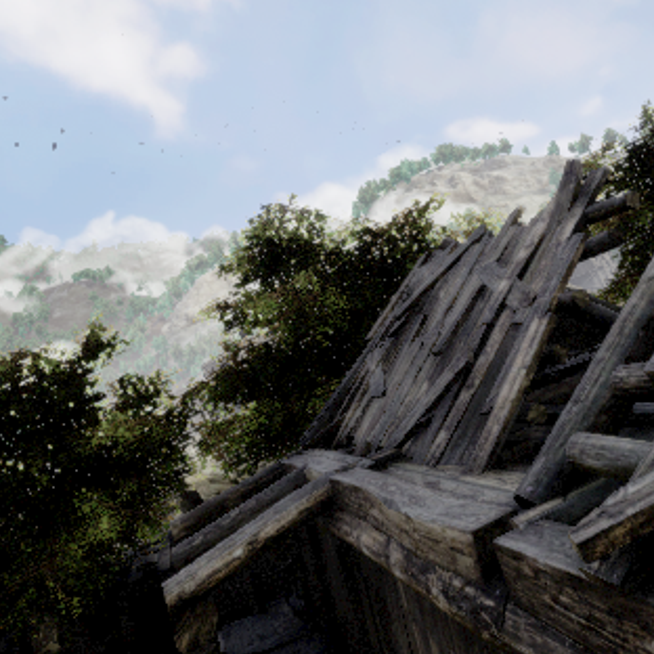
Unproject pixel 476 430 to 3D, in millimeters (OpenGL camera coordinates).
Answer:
(1749, -1138, -7883)

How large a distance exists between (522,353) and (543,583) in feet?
12.5

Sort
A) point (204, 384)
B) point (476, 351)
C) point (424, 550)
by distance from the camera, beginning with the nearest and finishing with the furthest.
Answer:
point (424, 550) < point (476, 351) < point (204, 384)

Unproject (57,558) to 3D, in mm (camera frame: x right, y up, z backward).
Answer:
(-6503, -5476, -17870)

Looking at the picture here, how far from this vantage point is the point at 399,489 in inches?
293

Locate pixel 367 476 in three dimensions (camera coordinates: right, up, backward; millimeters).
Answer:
(532, -1752, -8503)

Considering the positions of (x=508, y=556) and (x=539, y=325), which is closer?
(x=508, y=556)

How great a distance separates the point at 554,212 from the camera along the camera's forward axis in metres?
9.18

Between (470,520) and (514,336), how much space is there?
350 centimetres

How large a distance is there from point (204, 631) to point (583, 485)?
5857 mm

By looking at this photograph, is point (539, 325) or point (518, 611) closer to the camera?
point (518, 611)

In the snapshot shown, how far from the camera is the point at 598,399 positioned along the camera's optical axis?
521cm

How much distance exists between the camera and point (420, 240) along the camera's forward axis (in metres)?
20.7

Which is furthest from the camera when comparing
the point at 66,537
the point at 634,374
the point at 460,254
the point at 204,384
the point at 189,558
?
the point at 204,384

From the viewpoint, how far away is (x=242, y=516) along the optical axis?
1129 centimetres

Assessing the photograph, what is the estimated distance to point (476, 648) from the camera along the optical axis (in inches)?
224

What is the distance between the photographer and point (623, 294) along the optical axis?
968 inches

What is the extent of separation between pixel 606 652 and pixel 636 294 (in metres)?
2.97

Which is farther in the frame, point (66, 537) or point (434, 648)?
point (66, 537)

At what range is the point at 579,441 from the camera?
14.3ft

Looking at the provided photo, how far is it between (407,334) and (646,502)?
921cm

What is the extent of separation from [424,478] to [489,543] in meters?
2.73

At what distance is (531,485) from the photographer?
5123 mm
